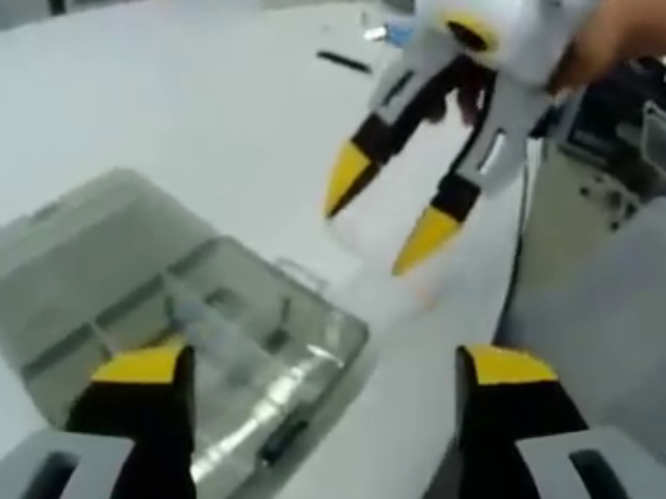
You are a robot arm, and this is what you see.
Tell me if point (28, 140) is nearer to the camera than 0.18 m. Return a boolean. False
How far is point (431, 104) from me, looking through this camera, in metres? 0.217
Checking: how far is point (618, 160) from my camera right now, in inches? 92.6
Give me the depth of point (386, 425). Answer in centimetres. 22.9
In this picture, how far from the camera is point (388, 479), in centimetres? 20.2
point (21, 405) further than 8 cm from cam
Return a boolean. True
